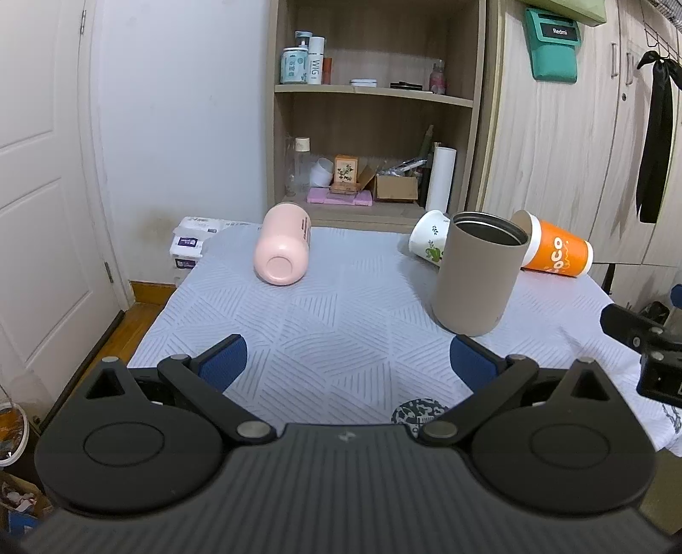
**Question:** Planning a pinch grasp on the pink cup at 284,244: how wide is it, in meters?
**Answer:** 0.056

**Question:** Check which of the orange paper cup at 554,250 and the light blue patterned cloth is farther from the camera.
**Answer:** orange paper cup

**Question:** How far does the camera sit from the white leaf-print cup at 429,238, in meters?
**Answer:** 0.375

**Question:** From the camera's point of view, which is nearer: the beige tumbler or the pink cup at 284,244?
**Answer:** beige tumbler

